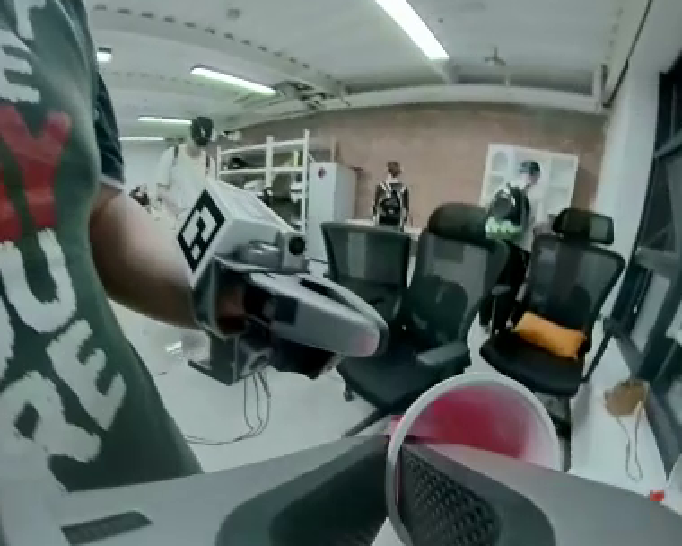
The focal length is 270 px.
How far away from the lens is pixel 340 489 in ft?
0.23

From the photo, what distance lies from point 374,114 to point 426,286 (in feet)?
11.42

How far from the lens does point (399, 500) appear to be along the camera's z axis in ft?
0.28

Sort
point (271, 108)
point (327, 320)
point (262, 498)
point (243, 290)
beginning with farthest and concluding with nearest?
point (271, 108) > point (243, 290) > point (327, 320) > point (262, 498)

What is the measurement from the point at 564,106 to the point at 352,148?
2.95m

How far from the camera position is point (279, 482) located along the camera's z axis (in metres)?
0.07

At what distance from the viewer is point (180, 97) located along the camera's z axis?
13.696 ft

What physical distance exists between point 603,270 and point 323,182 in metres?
3.56

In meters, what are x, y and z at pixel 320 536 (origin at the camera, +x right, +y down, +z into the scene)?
(-0.010, 0.077, 0.061)

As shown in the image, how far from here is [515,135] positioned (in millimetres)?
2615

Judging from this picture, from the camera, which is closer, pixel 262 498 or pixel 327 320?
pixel 262 498

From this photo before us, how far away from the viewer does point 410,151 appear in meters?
3.54

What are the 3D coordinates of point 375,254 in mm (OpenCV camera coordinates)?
(173, -96, 1371)

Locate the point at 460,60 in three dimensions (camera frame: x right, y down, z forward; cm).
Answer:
(120.4, -245.3, 250.3)

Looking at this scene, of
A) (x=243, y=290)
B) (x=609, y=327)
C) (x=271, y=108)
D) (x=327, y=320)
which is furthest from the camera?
(x=271, y=108)

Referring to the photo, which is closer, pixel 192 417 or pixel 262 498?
pixel 262 498

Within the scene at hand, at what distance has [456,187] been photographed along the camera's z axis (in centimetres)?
319.1

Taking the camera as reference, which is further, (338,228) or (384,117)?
(384,117)

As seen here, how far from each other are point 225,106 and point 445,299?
5424 mm

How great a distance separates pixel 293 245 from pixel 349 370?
0.92 metres

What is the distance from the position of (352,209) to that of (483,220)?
132.83 inches

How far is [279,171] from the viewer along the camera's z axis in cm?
448.7

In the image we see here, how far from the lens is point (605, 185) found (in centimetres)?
172.2
